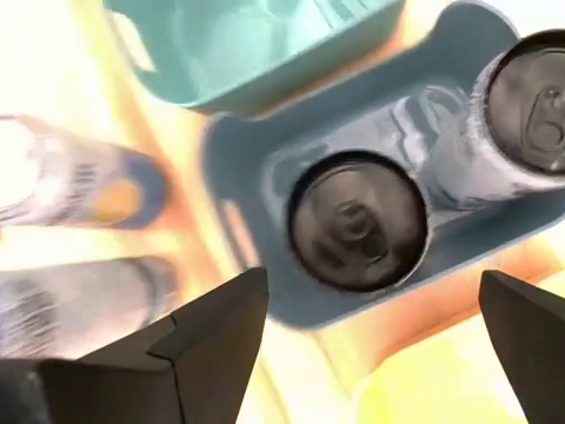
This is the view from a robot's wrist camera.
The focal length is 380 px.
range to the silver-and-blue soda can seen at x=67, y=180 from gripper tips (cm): 19
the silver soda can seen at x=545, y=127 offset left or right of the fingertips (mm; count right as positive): 63
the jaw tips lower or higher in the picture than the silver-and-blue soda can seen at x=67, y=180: lower
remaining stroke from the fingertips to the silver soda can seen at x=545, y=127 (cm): 4
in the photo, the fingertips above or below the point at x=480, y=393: above
